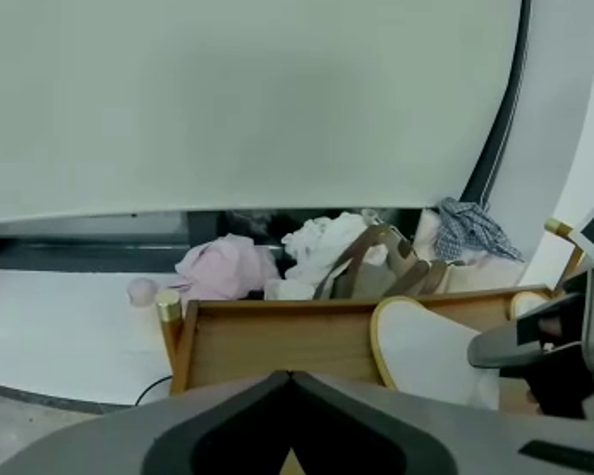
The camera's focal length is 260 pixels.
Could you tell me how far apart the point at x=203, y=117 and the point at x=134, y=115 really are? 14.4 cm
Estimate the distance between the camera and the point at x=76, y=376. 55.6 cm
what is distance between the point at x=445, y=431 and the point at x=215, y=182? 60.3 cm
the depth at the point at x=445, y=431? 5.7 cm
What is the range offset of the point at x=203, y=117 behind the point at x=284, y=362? 27.2 cm
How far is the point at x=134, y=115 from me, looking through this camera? 45.4 cm
